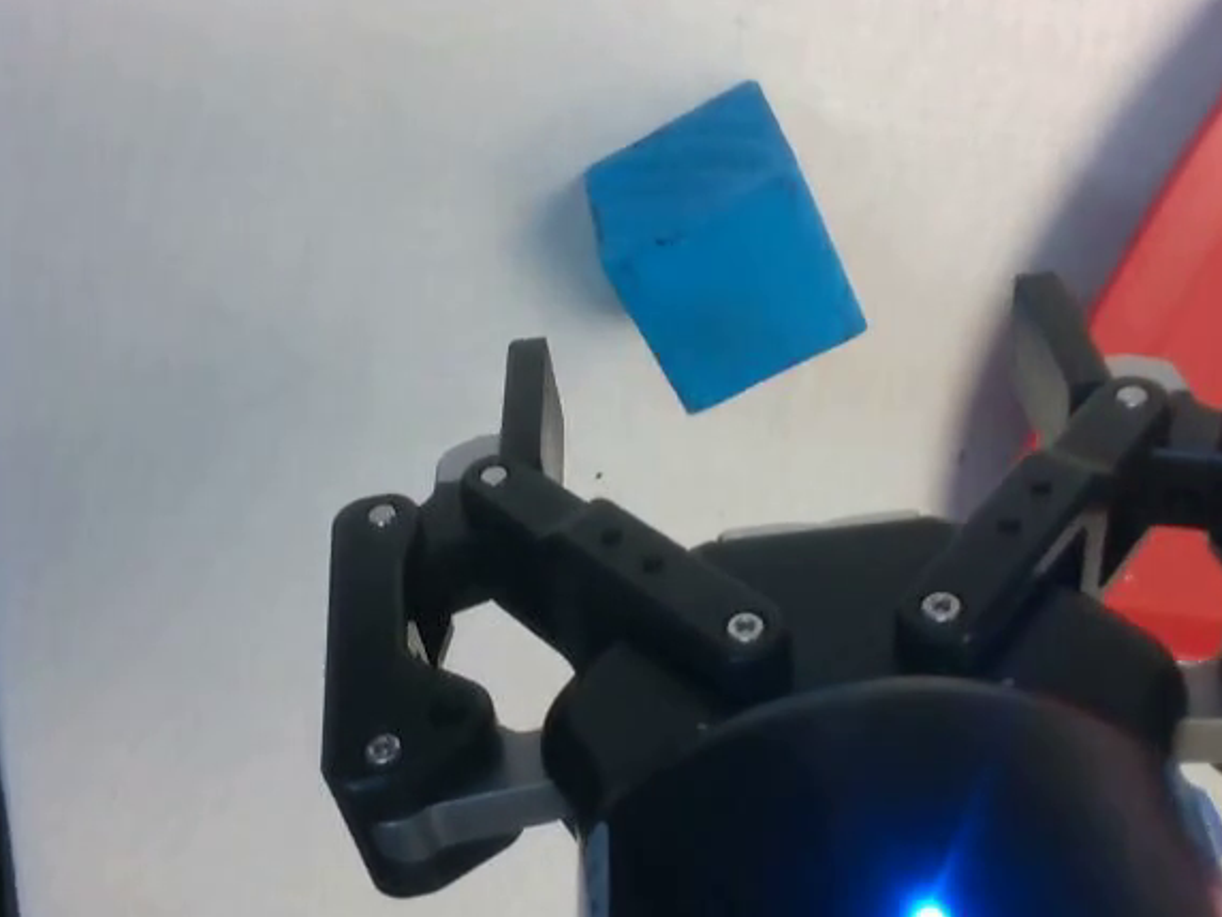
**Question:** how wide would u say the small blue block at 723,266 is
Answer in cm. Roughly is fine.
**Answer:** 5 centimetres

